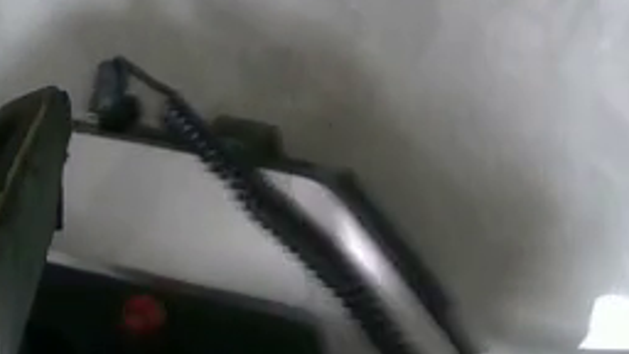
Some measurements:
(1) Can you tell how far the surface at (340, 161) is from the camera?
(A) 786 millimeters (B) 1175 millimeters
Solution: A
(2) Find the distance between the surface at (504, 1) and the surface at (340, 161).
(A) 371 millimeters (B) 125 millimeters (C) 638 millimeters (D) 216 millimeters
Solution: D
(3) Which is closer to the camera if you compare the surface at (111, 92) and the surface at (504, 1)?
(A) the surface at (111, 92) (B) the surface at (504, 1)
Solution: A
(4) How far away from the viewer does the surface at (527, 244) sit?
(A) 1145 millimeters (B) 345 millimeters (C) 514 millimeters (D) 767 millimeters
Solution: D
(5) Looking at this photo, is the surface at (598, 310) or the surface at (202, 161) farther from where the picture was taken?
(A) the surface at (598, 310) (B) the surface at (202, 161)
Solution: A
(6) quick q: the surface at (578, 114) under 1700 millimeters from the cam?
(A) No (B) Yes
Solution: B
